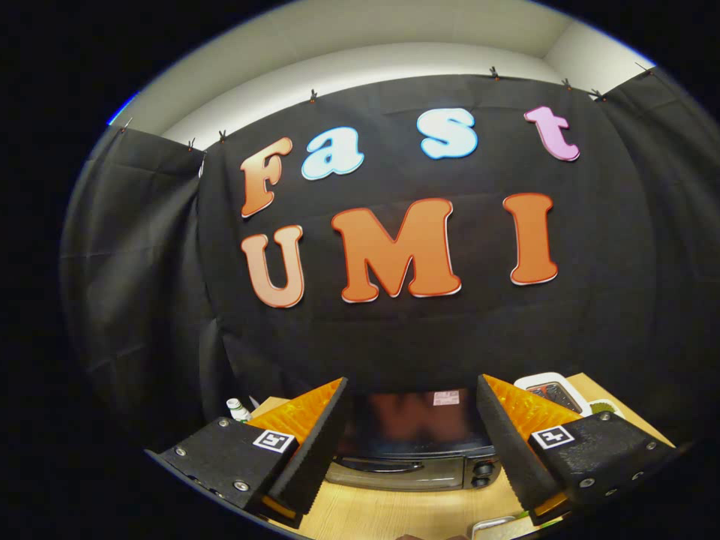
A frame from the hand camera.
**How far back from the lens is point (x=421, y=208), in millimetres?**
around 622 millimetres

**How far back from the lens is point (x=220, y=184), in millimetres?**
around 845 millimetres

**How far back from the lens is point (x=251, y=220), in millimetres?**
around 804 millimetres

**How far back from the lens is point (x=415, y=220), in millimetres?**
around 629 millimetres

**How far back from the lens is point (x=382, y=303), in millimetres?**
around 672 millimetres

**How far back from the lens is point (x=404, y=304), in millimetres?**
around 654 millimetres

